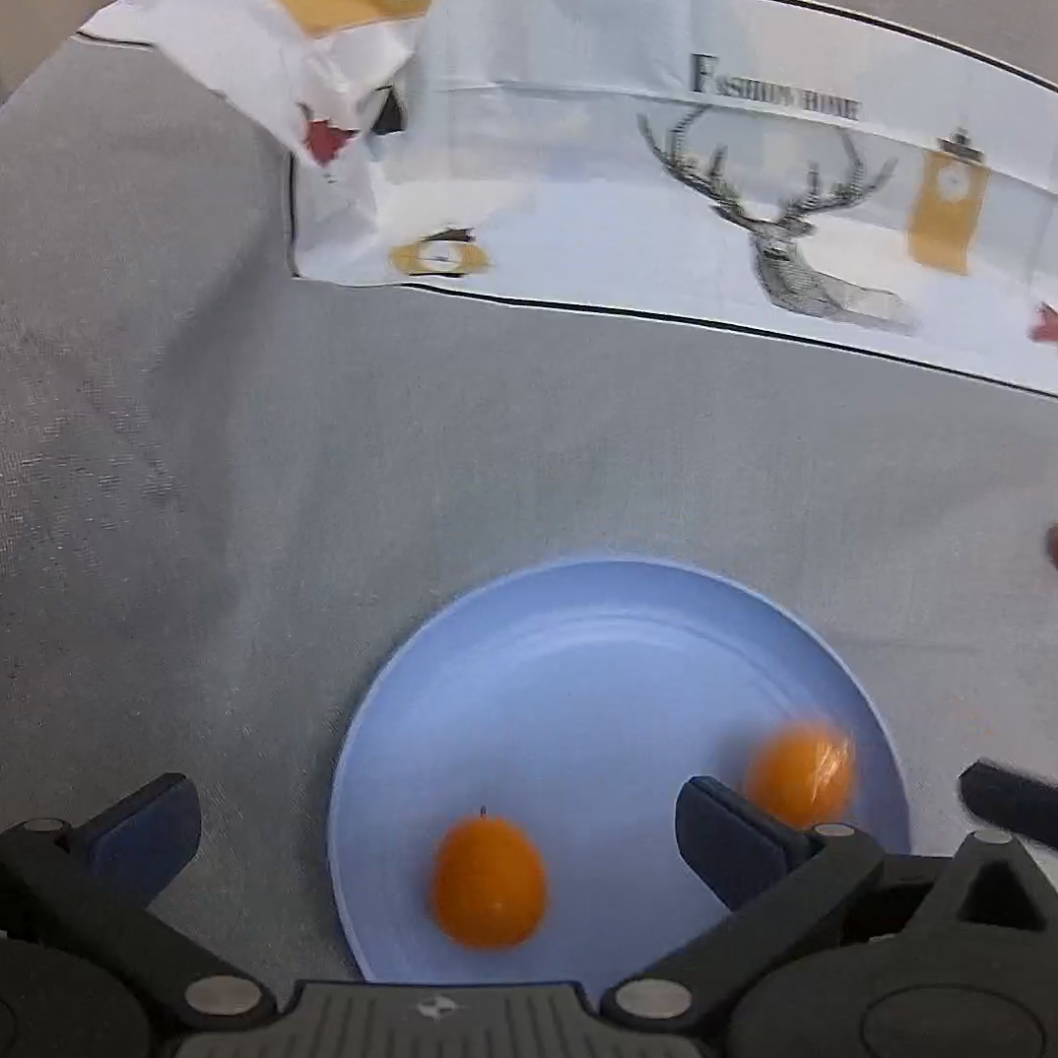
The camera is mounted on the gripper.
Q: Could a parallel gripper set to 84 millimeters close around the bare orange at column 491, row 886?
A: yep
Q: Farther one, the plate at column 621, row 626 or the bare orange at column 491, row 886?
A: the plate
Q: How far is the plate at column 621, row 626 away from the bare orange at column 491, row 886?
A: 10.8 centimeters
